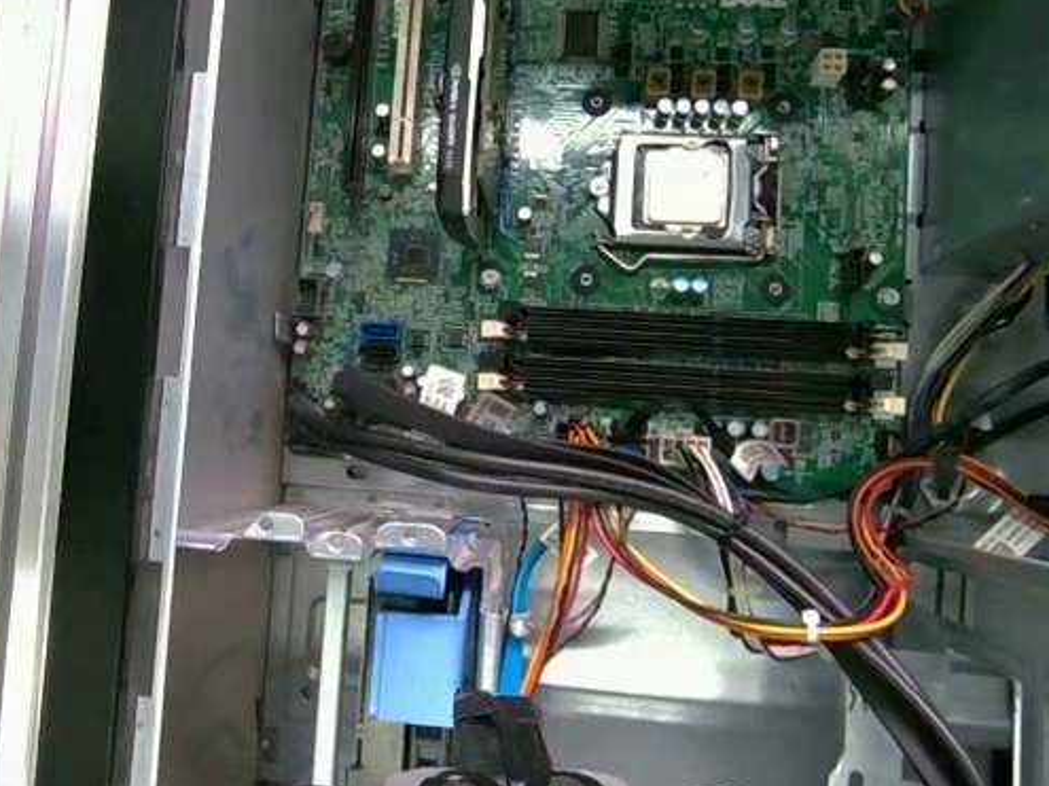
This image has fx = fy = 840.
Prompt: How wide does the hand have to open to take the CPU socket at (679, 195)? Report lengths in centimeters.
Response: Best guess: 5.1 cm.

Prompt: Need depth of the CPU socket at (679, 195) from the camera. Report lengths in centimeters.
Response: About 33.7 cm from the camera.

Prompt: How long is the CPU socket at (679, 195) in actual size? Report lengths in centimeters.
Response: Approximately 7.2 cm.

